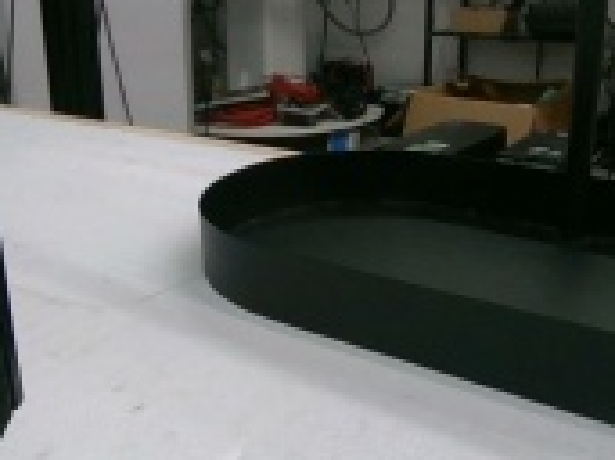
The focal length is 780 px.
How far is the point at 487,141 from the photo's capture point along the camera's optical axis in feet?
6.592

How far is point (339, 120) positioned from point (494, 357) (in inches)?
125.42

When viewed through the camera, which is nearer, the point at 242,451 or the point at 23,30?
the point at 242,451

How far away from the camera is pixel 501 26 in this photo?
316.9 centimetres

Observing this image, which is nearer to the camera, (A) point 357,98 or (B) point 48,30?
(B) point 48,30

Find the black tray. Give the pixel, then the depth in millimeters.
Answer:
(541, 282), 332 millimeters

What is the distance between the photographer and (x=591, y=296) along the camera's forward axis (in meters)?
0.316

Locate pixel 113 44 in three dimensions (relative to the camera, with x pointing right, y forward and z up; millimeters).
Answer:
(-656, 2627, 625)

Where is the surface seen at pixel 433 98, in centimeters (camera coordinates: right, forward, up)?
(46.8, 291.7, 48.9)

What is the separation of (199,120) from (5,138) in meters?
2.750

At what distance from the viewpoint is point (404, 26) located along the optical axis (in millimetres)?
3623

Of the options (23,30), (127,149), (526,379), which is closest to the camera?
(526,379)

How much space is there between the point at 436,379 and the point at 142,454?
9.8 cm

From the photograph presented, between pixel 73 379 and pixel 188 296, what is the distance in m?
0.071

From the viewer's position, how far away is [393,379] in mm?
258

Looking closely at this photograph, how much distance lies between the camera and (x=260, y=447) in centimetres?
22.4

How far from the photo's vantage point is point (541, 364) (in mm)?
241

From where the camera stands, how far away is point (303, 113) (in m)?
3.336
